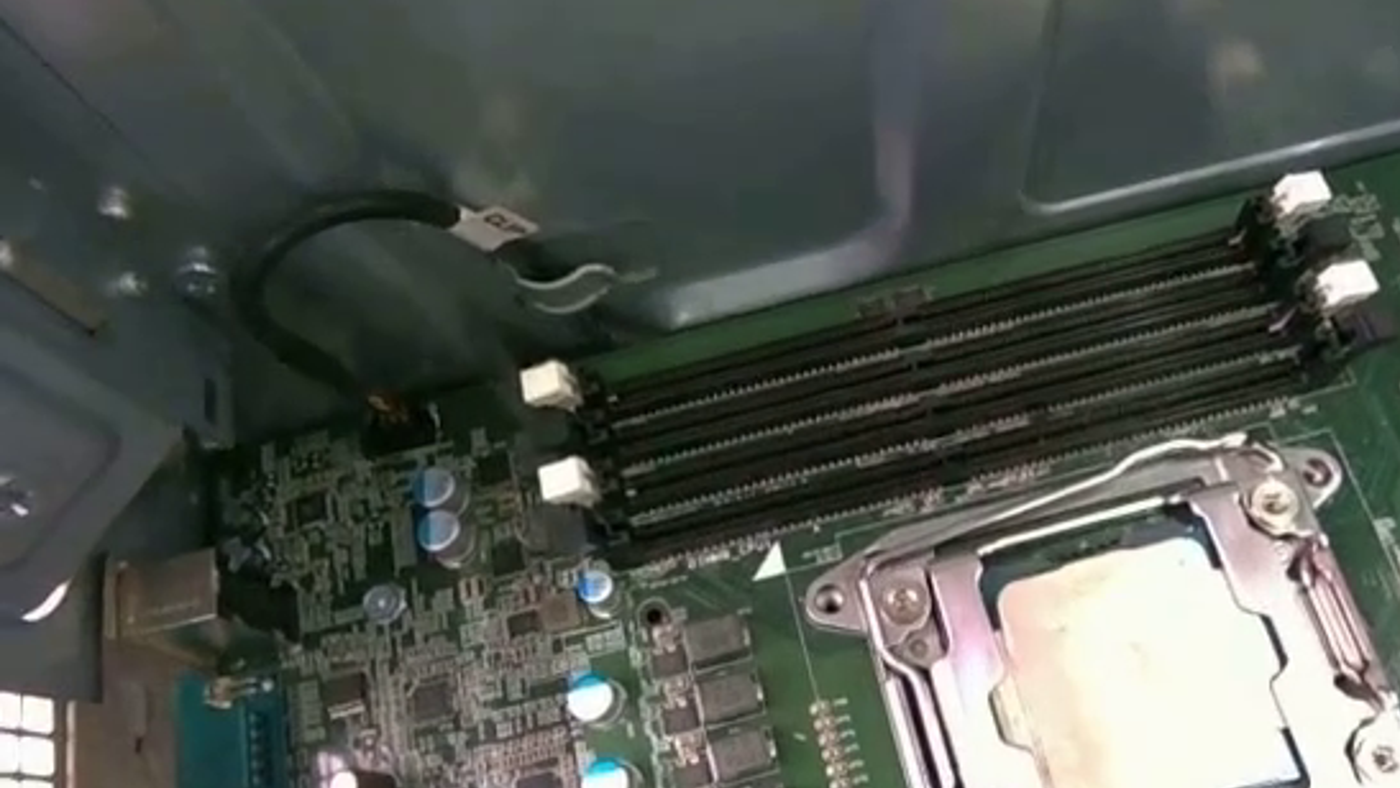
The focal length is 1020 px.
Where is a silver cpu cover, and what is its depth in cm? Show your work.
Location: (1129, 653)
Opposite edges: (907, 767), (1363, 620)
Size in pixels = sqrt((1363 - 907)^2 + (767 - 620)^2) = 479 px
Actual size: about 8.2 cm
Depth = focal length * actual size / size in pixels = 1020 * 8.2 / 479 = 17.5 cm
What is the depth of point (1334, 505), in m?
0.188
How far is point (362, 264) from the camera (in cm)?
16.5
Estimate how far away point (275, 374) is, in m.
0.181
